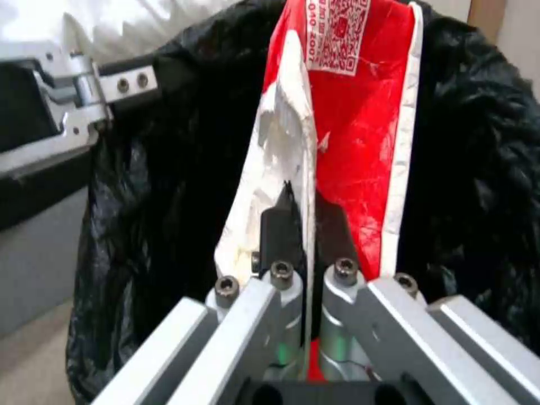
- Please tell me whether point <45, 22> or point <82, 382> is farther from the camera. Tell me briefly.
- Point <45, 22> is more distant.
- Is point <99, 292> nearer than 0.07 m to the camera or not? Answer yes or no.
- No
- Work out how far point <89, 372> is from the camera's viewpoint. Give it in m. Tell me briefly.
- Around 0.135 m.
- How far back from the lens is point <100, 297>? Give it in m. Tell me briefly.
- Approximately 0.142 m.
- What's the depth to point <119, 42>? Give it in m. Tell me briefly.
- It's about 0.498 m away.
